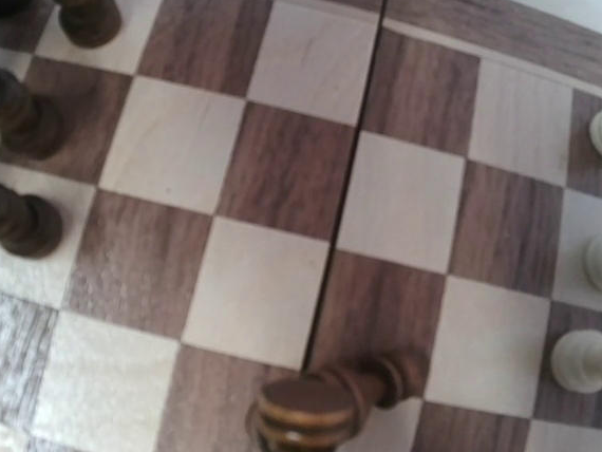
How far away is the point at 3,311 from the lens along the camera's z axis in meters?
0.118

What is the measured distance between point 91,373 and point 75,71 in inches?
3.01

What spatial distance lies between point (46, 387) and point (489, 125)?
129 mm

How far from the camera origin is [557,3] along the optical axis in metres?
0.178

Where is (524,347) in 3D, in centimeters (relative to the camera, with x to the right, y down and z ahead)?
(5.6, 3.1, 12.8)

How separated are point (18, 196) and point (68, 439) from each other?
2.25 inches

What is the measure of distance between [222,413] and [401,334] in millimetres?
46

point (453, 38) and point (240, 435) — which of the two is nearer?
point (240, 435)

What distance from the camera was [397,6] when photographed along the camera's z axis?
5.59 inches

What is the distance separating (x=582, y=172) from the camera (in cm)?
13.9

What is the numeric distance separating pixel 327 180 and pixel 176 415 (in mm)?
66

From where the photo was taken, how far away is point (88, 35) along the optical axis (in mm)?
127

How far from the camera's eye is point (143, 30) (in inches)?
5.29

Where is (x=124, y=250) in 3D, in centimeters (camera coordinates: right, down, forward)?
(-4.2, 0.6, 12.3)

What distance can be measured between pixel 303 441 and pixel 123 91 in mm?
96

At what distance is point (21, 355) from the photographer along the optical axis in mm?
117

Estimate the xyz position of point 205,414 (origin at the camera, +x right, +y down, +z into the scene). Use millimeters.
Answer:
(-22, 43, 118)

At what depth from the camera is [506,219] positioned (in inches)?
5.27

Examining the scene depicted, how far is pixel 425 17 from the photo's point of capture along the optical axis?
0.142 metres
